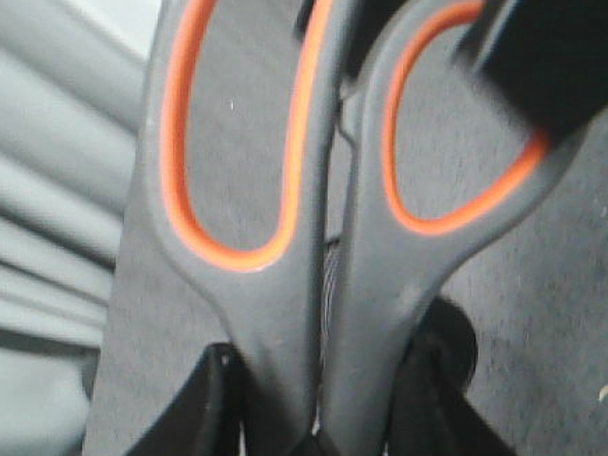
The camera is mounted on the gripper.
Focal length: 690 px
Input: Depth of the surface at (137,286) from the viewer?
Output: 67.8 centimetres or so.
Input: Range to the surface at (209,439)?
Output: Depth: 8.3 centimetres.
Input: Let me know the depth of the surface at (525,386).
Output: About 40.0 centimetres.
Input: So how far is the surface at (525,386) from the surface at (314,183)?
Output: Roughly 33.7 centimetres.
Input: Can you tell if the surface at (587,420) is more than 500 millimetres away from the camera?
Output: Nope.
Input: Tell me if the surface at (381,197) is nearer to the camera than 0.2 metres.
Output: Yep.
